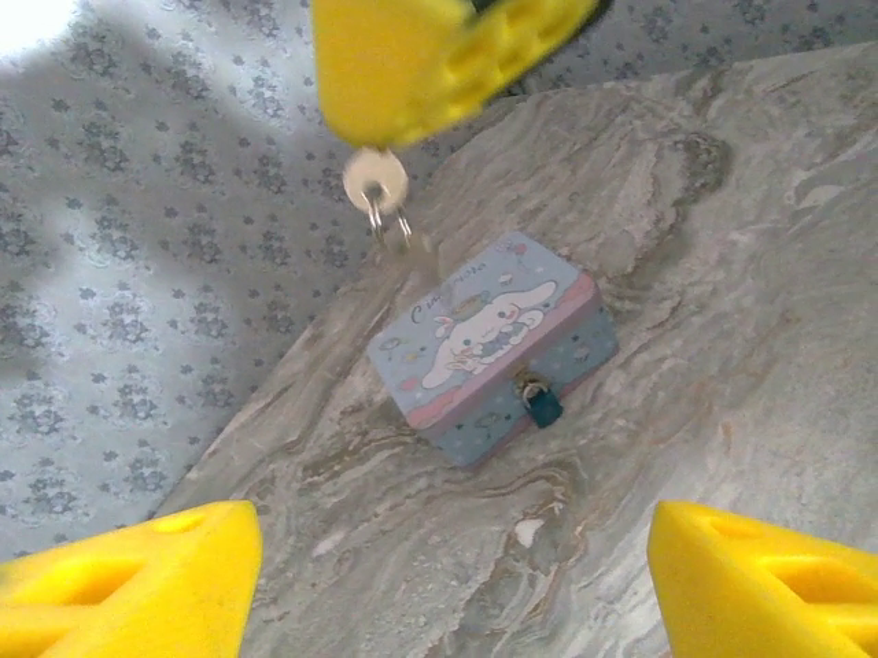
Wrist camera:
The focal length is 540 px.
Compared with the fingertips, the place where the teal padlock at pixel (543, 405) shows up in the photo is higher.
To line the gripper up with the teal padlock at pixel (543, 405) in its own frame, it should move 7.1 cm right and 15.9 cm down.
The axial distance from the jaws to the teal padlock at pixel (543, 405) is 28.1 cm.
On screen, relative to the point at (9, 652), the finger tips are higher.
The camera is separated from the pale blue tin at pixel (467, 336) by 42.5 cm.
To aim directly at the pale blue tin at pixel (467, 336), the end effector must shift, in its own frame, down.
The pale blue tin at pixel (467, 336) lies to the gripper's right.
